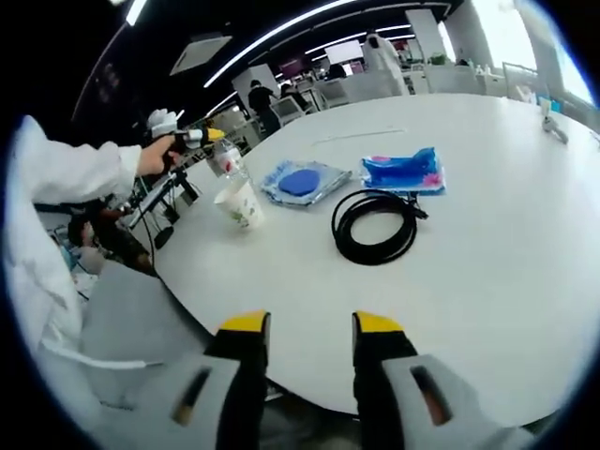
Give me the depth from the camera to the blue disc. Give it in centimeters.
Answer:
39.3
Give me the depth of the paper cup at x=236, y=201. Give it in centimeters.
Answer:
30.9
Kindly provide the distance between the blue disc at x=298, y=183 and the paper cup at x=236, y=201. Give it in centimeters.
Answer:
13.8
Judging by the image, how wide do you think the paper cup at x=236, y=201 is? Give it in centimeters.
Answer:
6.0
